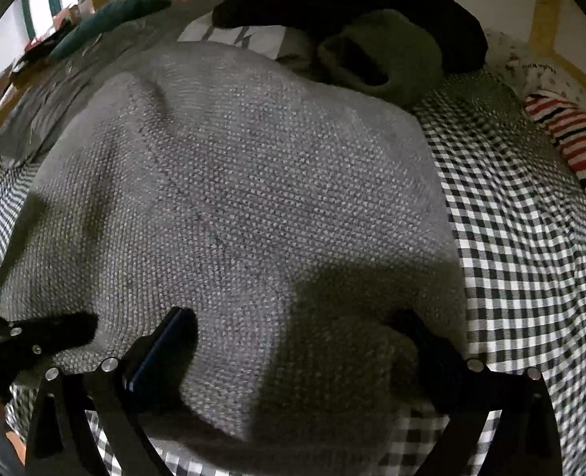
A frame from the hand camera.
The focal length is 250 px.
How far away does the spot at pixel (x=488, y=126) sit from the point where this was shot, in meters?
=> Approx. 0.194m.
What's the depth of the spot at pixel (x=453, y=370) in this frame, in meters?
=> Approx. 0.059m.
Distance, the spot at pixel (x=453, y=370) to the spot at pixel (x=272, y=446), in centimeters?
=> Approx. 6.6cm.
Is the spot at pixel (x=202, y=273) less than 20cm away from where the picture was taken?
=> Yes.
